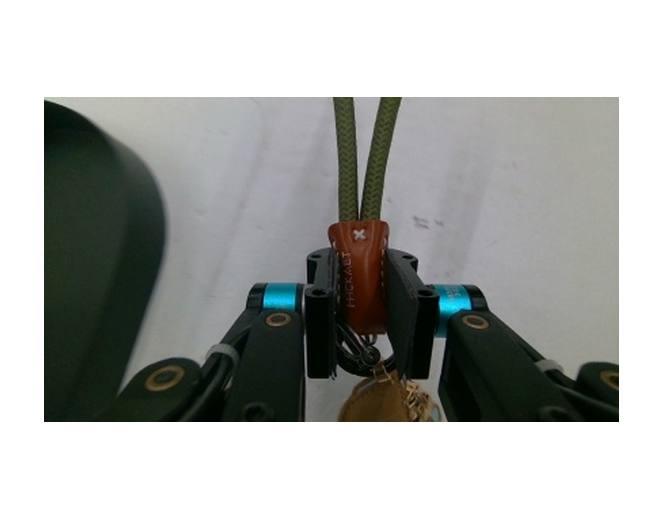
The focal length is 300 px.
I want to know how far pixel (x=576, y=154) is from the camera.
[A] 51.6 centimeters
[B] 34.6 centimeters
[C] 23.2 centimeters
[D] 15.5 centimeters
D
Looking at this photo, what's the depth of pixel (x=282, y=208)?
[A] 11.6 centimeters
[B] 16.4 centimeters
B
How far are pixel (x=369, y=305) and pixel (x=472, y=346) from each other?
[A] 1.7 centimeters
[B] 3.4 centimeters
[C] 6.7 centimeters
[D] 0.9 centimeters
B
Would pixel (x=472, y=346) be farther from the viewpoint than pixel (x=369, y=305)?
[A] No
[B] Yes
A
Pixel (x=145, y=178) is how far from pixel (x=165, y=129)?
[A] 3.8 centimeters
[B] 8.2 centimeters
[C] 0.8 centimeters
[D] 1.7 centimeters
A
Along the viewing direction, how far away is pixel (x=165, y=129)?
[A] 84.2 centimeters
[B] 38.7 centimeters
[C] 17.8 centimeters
C
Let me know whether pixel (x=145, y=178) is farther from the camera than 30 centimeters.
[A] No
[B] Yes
A
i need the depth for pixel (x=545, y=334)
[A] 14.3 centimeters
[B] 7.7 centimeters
A
